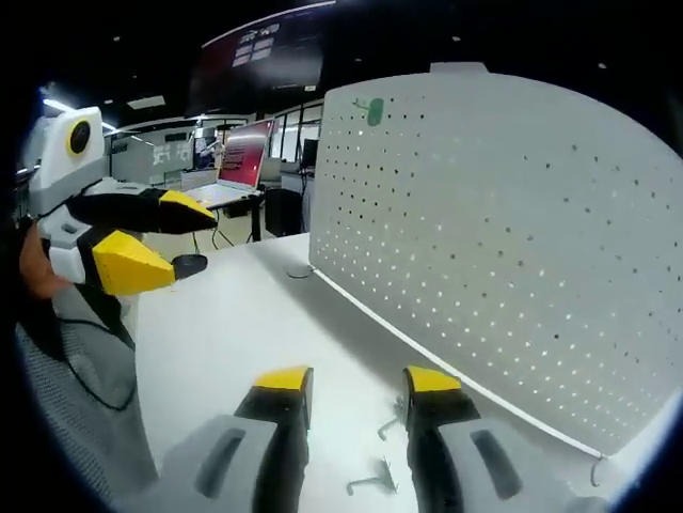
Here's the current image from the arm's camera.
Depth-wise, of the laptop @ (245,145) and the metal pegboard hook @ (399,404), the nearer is the metal pegboard hook.
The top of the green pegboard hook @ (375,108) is 13 in above the work surface.
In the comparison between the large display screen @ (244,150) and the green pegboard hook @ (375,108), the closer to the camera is the green pegboard hook.
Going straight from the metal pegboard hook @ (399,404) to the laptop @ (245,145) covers 33 in.
